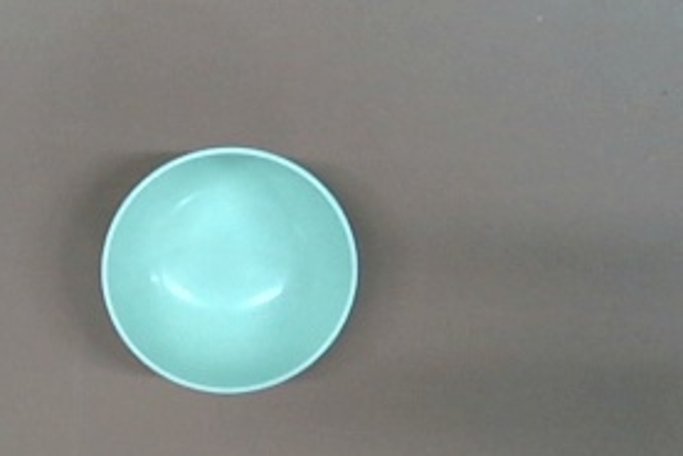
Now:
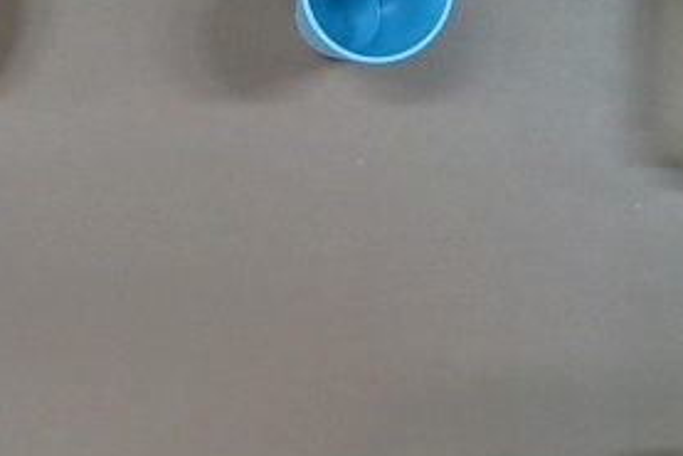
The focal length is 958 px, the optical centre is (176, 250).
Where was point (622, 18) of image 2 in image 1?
out of view
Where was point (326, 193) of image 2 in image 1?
[494, 54]
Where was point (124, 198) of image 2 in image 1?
[256, 47]
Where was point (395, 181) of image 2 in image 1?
[578, 44]
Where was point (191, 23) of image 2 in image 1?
out of view
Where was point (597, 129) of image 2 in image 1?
out of view
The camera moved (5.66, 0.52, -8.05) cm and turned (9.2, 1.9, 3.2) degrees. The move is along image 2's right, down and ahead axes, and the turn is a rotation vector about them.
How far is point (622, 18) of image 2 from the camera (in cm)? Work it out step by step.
Match in image 1: out of view, so can't triangulate
Depth by eye ≈ 61.6 cm
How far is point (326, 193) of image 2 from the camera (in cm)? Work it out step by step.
Match in image 1: (494, 54)
Lens distortion: small
Corrected for the turn = (494, 54) rotated by (-9.2, -1.9, -3.2) degrees = (446, 196)
Parallax in x = 446 - 326 = 120 px
Pixels from centre = 446 - 176 = 270 px
Depth = (focal length * move right - pixels from centre * move ahead) / parallax = (958 * 5.66 - 270 * (-8.05)) / 120 = (5422.28 - (-2173.5)) / 120 = 7595.78 / 120 = 63.3 cm
